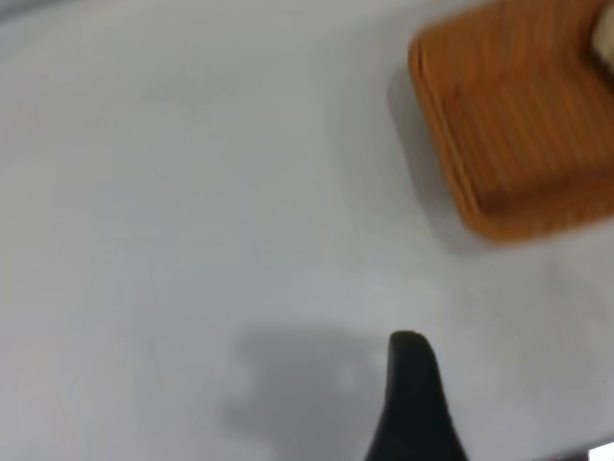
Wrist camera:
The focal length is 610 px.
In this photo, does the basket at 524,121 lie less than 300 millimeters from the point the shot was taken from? no
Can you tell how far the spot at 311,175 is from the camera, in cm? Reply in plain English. From the lens, the spot at 311,175 is about 57.1 centimeters away.
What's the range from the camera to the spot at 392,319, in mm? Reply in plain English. Relative to the camera, the spot at 392,319 sits at a depth of 545 millimeters.
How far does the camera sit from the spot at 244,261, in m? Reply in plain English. Seen from the camera, the spot at 244,261 lies at a depth of 0.559 meters.
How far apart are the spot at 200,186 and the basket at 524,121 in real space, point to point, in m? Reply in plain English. The distance of the spot at 200,186 from the basket at 524,121 is about 0.302 meters.
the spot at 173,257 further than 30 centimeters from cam yes
